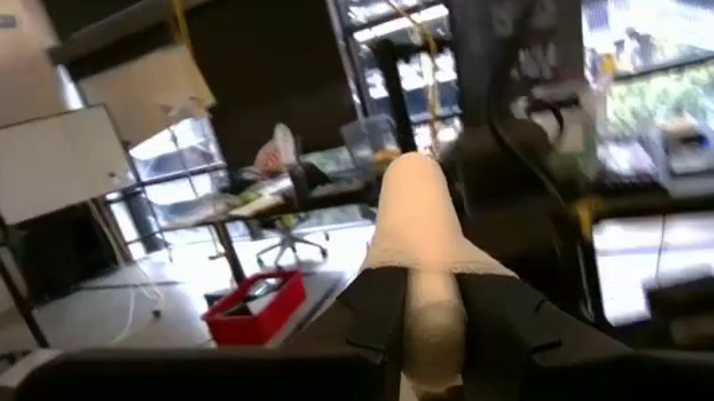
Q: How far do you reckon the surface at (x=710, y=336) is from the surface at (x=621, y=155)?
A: Around 95.1cm
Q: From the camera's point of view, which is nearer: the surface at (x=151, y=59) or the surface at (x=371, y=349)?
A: The surface at (x=371, y=349)
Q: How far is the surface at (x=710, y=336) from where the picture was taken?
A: Around 21.1cm
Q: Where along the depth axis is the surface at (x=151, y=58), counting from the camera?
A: Around 406.5cm
